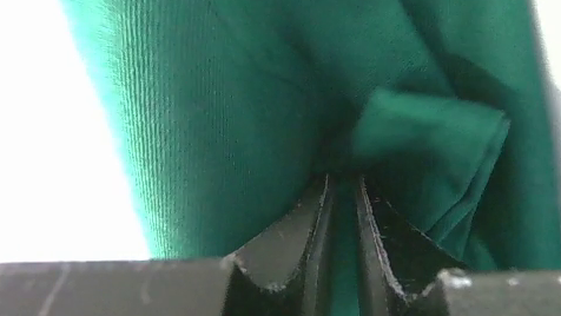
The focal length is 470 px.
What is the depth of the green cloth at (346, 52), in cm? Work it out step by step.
Real size ≈ 9.5 cm
Edge pixels: (81, 52), (535, 52)
Size in pixels = 535 - 81 = 454 px
Depth = focal length × real size / size in pixels = 470 × 9.5 / 454 = 9.8 cm
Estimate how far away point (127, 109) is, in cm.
10.0
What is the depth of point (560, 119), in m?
0.10
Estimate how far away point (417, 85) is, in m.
0.11
